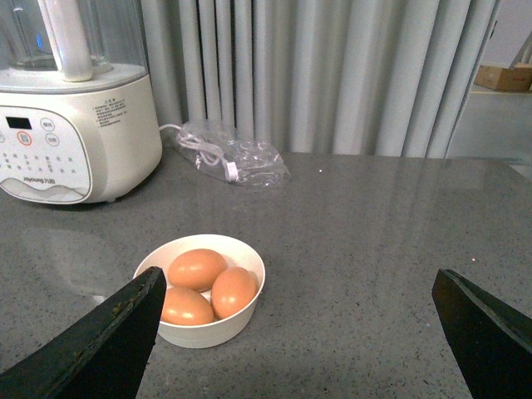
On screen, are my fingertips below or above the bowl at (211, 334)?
Above
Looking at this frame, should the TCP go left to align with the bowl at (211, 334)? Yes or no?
Yes
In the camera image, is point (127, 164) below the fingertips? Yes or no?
No
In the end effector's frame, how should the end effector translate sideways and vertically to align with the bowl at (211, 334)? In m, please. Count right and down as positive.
-0.053, 0.155
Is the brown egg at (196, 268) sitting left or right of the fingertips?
left
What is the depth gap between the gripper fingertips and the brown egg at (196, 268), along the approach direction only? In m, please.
0.168
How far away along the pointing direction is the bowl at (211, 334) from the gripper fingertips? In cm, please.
10.1
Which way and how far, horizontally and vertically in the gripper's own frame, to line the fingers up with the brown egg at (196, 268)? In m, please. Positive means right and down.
-0.076, 0.143
